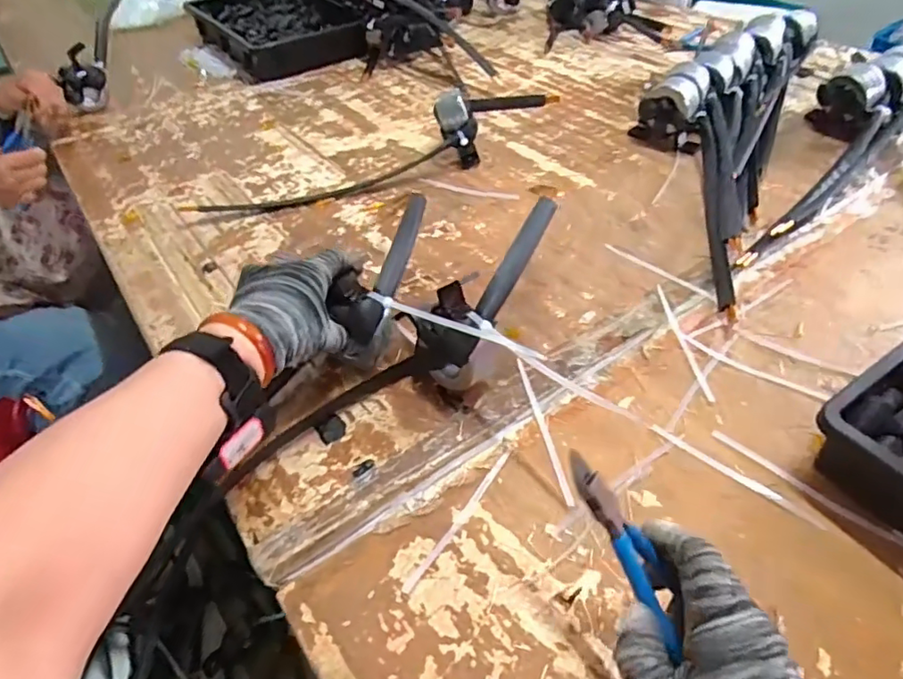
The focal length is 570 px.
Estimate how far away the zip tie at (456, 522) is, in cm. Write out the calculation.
Endpoints: (510, 452), (403, 593)
True size ≈ 13.2 cm
Size in pixels = √((510 - 403)² + (593 - 452)²) = 177 px
Depth = focal length · true size / size in pixels = 570 · 13.2 / 177 = 42.5 cm
